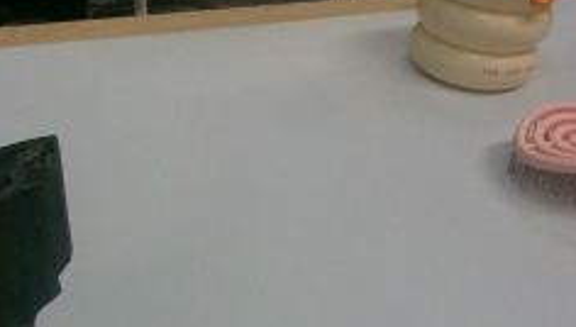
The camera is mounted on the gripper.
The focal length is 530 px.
> Which one is more distant from the lens: pixel (213, 313) or pixel (250, 113)?
pixel (250, 113)
> Check which of pixel (357, 262) and pixel (421, 130) is farther from the camera.
pixel (421, 130)
> Quick check: how far is pixel (484, 196) from pixel (213, 313)? Roughly is fine.
17 cm
> Along the viewing direction, how far away is pixel (450, 40)? Roughly is fine.
40 cm
> What's the depth of pixel (484, 196) in this frame? Roughly is fine.
31 cm
